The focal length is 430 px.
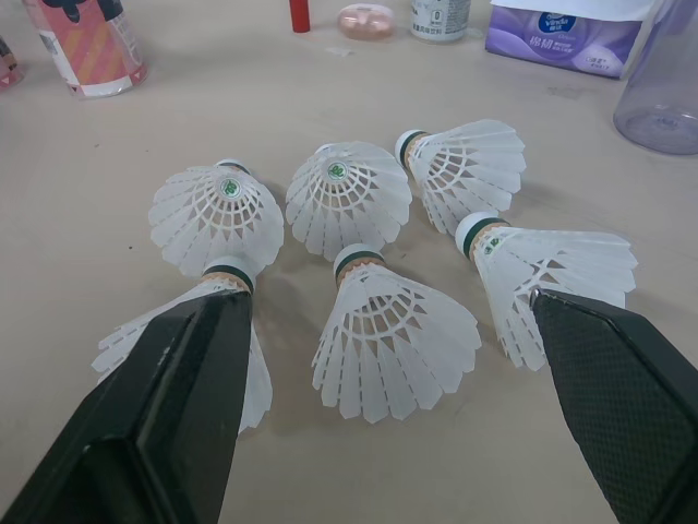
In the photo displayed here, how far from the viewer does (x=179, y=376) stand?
6.3 centimetres

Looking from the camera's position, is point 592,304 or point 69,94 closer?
point 592,304

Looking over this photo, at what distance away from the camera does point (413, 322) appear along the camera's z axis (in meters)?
0.162

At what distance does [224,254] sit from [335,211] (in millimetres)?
60

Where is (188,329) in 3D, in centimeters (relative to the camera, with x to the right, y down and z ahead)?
(-2.7, 1.1, 7.1)

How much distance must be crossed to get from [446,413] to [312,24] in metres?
0.453

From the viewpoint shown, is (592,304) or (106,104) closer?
(592,304)

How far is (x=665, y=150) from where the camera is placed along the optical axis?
0.947 feet

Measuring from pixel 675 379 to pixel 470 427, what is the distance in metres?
0.106

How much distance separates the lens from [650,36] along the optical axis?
0.286 meters

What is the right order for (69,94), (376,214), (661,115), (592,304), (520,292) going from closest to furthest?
(592,304), (520,292), (376,214), (661,115), (69,94)

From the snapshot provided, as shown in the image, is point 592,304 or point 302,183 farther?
point 302,183

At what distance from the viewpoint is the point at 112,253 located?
0.232 m

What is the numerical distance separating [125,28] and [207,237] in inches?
10.27

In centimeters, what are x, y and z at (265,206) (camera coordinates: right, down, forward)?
(-4.3, -2.9, 21.6)

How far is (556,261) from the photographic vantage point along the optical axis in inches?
6.86

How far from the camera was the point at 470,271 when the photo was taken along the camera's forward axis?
0.717 ft

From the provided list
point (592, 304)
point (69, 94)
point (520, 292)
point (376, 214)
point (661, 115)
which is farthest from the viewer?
point (69, 94)

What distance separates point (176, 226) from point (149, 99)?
0.683ft

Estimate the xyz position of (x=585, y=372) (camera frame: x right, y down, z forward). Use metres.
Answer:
(0.045, 0.021, 0.080)

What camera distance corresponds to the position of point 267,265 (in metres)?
0.227

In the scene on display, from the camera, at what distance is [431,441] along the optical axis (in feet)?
0.510

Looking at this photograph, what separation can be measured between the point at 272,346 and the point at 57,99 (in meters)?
0.326
